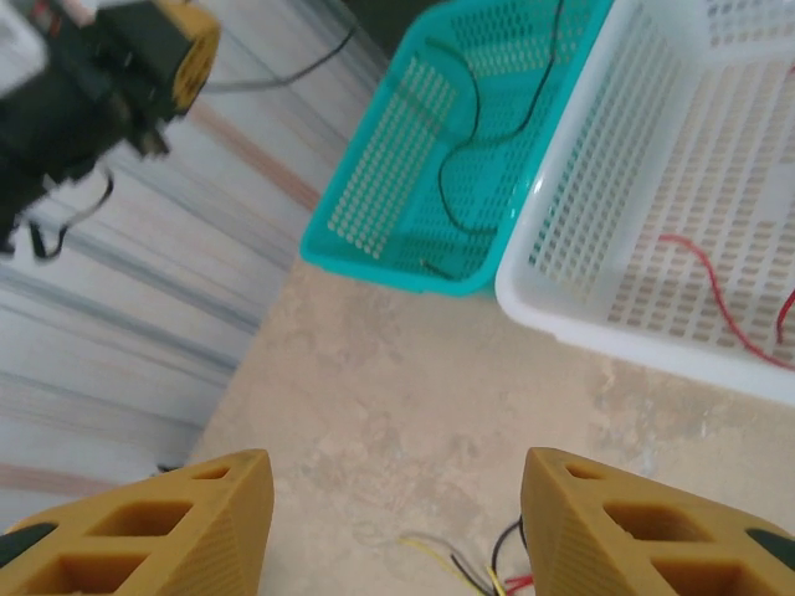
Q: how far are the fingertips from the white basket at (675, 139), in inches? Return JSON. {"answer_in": 17.7}
